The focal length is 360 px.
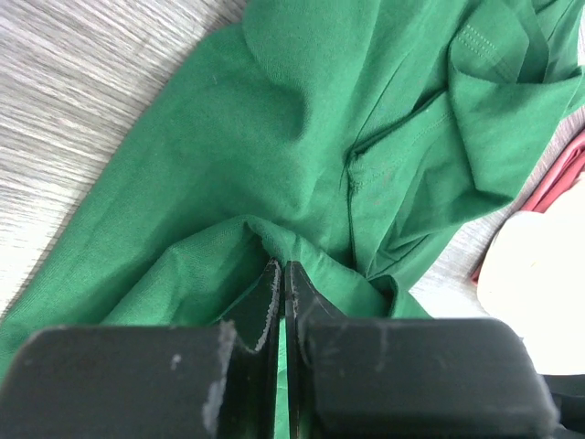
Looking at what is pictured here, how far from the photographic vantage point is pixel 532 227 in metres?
0.359

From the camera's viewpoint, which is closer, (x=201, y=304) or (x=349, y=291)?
(x=201, y=304)

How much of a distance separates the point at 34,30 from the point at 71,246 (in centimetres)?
7.3

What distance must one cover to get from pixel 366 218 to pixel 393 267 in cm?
5.9

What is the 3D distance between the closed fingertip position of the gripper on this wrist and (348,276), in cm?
7.0

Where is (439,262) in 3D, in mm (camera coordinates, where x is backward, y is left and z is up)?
(-335, -136, -39)

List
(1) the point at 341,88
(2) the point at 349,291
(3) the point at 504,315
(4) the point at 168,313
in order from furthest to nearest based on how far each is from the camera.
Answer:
1. (3) the point at 504,315
2. (2) the point at 349,291
3. (4) the point at 168,313
4. (1) the point at 341,88

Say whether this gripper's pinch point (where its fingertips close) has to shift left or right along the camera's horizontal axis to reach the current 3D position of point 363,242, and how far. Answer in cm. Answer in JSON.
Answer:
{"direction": "right", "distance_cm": 4.5}

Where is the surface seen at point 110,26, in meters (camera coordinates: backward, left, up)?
(-0.113, 0.059, 0.062)

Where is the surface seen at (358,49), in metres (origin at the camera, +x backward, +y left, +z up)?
(-0.130, -0.024, 0.063)

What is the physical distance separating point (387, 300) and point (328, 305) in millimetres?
140

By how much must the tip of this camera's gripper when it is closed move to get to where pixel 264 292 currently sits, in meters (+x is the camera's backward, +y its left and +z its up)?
(0.044, 0.005, -0.002)

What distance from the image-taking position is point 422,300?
0.353 metres

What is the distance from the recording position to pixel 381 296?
0.223m

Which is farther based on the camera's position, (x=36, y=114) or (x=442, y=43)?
(x=442, y=43)

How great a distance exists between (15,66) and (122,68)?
0.029m

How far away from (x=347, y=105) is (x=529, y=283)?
327 mm

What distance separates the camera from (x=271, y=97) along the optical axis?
13.5 cm

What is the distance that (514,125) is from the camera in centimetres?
19.3

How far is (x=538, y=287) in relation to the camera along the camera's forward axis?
383 millimetres

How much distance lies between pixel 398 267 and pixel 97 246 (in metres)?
0.189

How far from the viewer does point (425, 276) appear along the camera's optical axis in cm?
33.2

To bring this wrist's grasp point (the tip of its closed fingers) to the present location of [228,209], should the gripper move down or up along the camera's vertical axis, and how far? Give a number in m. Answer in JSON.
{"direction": "up", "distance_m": 0.023}

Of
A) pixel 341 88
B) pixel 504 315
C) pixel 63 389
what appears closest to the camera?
pixel 63 389

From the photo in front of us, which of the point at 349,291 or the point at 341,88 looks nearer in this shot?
the point at 341,88

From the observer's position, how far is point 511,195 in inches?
8.86

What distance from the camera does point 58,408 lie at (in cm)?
2.9
